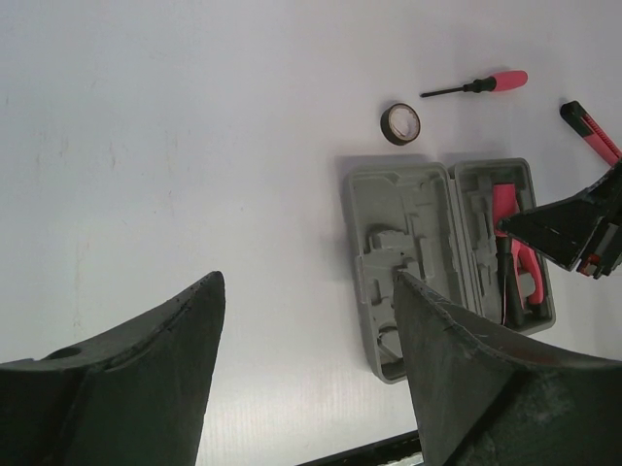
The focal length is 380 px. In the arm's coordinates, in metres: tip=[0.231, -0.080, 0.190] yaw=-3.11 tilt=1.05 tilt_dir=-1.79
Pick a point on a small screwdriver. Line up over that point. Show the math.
Small screwdriver: pixel (506, 80)
Spot straight below the gripper: (225, 282)
Error right in the picture ~ 0.327 m
Error up in the picture ~ 0.238 m
Picture right, in the arm's axes = (cos(yaw), sin(yaw)) = (cos(-3.11), sin(-3.11)) = (-1.000, -0.032)
Picture up, in the arm's axes = (-sin(yaw), cos(yaw)) = (0.032, -1.000)
Move = error right * picture right + error up * picture up = 0.327 * (-1.000, -0.032) + 0.238 * (0.032, -1.000) = (-0.319, -0.248) m
New position = tip + move = (0.231, -0.080) + (-0.319, -0.248) = (-0.088, -0.328) m
Distance to move = sqrt((-0.319)**2 + (-0.248)**2) = 0.404 m
Lined up before moving (within 0.02 m)? 0.404 >= 0.02, so no
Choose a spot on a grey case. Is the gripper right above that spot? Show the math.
Grey case: pixel (418, 218)
Spot straight below the gripper: (225, 282)
Error right in the picture ~ 0.196 m
Error up in the picture ~ 0.063 m
Picture right, in the arm's axes = (cos(yaw), sin(yaw)) = (cos(-3.11), sin(-3.11)) = (-1.000, -0.032)
Picture up, in the arm's axes = (-sin(yaw), cos(yaw)) = (0.032, -1.000)
Move = error right * picture right + error up * picture up = 0.196 * (-1.000, -0.032) + 0.063 * (0.032, -1.000) = (-0.194, -0.069) m
New position = tip + move = (0.231, -0.080) + (-0.194, -0.069) = (0.037, -0.149) m
Distance to move = sqrt((-0.194)**2 + (-0.069)**2) = 0.206 m
Lined up (within 0.02 m)? 0.206 >= 0.02, so no
